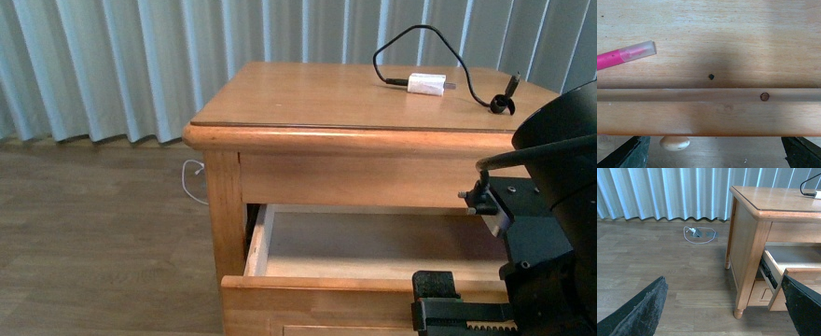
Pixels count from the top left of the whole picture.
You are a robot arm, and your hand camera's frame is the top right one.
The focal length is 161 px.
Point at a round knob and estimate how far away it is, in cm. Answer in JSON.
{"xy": [675, 143], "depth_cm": 12.3}
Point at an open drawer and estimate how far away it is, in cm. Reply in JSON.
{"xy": [699, 113], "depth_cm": 6.7}
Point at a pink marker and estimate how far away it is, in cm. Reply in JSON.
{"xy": [610, 59], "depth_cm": 16.0}
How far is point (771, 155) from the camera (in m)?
0.437
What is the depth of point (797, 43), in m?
0.170
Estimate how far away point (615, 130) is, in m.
0.069
